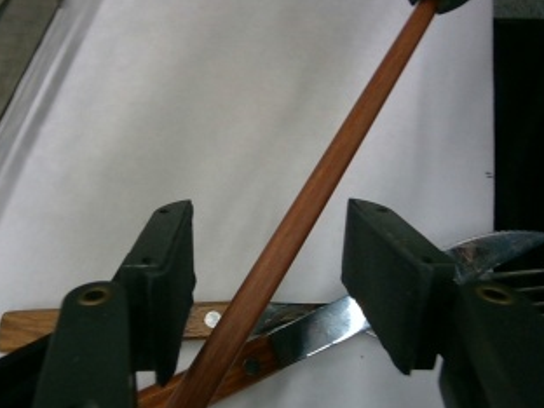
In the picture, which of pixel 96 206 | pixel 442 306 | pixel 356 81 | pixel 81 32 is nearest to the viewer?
pixel 442 306

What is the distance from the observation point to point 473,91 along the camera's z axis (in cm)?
18.5

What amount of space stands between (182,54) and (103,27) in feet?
0.182

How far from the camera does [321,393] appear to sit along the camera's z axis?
0.454ft

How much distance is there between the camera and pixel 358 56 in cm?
19.6

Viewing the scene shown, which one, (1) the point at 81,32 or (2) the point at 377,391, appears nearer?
(2) the point at 377,391

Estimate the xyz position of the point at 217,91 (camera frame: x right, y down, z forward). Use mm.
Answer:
(-28, -57, 191)

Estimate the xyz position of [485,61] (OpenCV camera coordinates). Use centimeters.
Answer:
(10.3, -6.9, 19.1)

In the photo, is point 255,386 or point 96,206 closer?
point 255,386

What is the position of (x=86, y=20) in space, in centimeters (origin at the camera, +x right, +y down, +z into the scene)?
(-11.0, -11.0, 21.5)

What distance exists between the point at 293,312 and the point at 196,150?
0.288 feet

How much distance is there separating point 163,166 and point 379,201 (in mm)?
99

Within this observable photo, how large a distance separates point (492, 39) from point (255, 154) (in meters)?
0.133

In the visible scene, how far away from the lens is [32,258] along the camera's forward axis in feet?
0.525

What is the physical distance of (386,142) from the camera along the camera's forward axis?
0.176 m

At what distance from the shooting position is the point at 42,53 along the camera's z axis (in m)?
0.206

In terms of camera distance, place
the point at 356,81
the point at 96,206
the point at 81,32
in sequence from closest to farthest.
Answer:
the point at 96,206 < the point at 356,81 < the point at 81,32

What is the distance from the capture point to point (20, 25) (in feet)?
0.617

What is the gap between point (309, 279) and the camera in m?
0.154

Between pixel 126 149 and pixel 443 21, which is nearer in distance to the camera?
pixel 126 149

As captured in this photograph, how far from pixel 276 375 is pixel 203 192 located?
0.082m

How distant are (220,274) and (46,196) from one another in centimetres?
9.4

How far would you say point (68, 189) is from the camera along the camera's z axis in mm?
173
